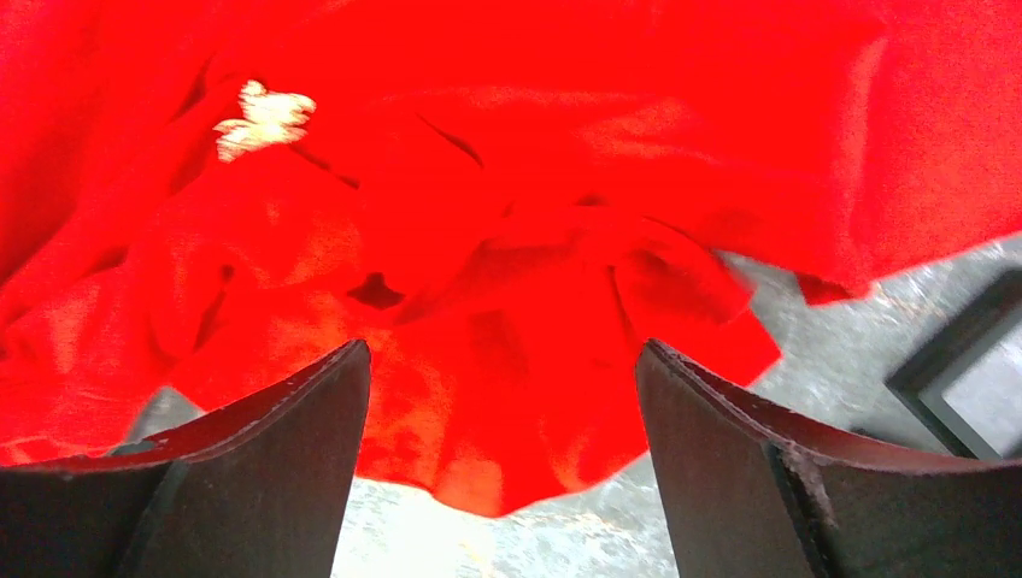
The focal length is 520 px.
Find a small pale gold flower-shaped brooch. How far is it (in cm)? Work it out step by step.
Location: (279, 111)
Endpoints: (214, 129), (310, 99)
Size in the image = sqrt((310 - 214)^2 + (129 - 99)^2) = 101 px
Actual size: about 3.8 cm
Distance = focal length * actual size / size in the image = 520 * 3.8 / 101 = 19.6 cm
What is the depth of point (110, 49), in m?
0.191
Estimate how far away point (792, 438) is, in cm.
7.8
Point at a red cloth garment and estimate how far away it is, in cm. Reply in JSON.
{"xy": [558, 145], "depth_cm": 19.1}
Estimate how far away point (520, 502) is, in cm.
21.8
